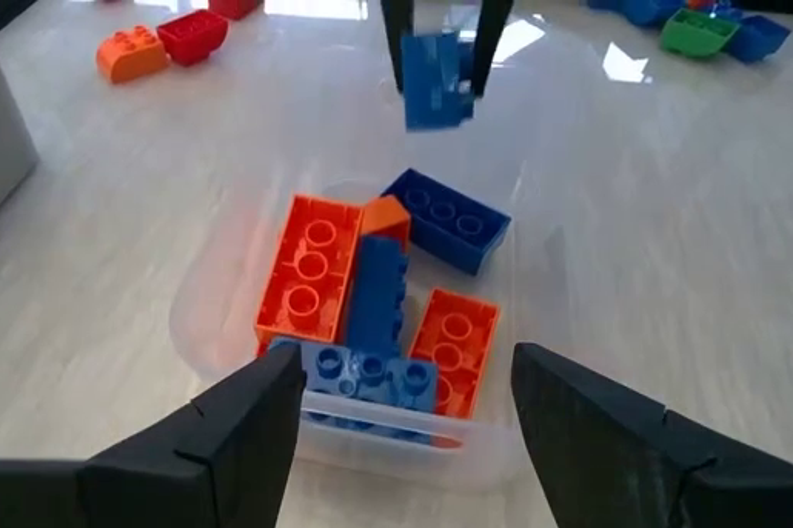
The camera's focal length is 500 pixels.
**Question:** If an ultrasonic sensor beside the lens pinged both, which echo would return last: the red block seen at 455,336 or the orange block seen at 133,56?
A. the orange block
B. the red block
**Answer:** A.

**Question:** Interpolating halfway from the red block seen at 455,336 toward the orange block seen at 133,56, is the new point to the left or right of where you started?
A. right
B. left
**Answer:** B.

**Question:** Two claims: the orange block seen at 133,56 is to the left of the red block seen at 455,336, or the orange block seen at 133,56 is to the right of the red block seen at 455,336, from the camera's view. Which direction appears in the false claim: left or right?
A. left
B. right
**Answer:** B.

